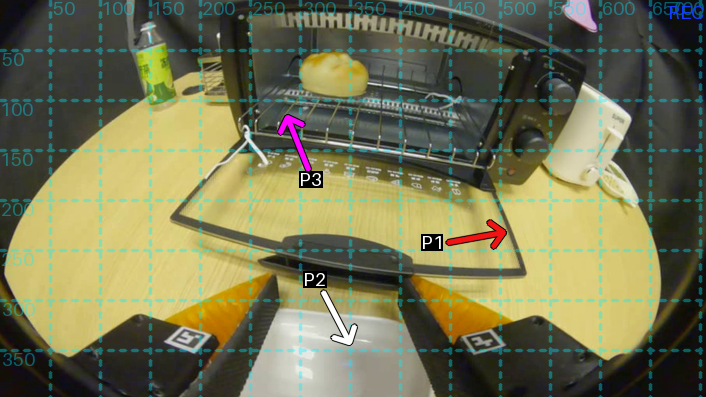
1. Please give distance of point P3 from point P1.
27.3 cm.
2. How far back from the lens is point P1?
22.2 cm.
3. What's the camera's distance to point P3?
27.2 cm.
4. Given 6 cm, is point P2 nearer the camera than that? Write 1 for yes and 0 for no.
0
